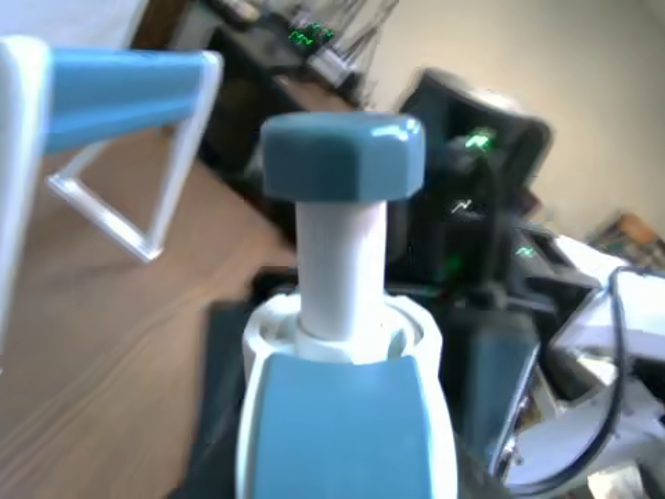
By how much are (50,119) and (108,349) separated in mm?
286

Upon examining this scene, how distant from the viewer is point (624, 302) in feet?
0.943

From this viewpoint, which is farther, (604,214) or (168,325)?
(604,214)

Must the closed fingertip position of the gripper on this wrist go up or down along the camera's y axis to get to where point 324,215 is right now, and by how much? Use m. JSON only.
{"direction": "up", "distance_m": 0.042}

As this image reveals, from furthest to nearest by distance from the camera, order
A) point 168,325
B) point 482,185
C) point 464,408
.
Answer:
point 168,325
point 482,185
point 464,408

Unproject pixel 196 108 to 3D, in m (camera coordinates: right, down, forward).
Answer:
(-0.168, -0.173, 0.549)

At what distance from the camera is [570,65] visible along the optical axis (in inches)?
119.31

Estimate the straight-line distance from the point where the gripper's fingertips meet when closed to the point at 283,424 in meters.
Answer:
0.029

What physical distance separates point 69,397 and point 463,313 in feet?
1.402

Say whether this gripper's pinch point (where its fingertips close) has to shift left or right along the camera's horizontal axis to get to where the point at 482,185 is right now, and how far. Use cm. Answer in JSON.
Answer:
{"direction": "right", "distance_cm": 7.2}

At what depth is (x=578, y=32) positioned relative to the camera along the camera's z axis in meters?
2.976

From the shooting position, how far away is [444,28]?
2.989m

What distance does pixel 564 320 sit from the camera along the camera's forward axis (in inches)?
10.74

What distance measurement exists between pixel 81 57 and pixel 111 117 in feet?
0.234

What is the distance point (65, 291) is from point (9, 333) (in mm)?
90

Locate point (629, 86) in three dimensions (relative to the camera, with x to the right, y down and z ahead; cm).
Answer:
(200.2, -109.7, 304.6)

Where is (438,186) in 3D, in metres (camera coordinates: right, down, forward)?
(0.051, -0.030, 0.216)

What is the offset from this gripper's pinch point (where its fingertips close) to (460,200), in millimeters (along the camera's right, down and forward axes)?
(63, -60, 119)

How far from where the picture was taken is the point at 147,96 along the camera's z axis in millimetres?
446

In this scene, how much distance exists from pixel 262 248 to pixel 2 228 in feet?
2.098

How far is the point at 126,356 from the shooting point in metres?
0.514

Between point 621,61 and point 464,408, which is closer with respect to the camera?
point 464,408

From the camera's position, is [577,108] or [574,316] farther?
[577,108]

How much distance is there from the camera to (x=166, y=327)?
0.590 meters

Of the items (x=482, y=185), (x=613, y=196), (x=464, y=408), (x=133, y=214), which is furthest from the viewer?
(x=613, y=196)

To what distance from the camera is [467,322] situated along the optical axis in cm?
15.9

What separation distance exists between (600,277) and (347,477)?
303 millimetres
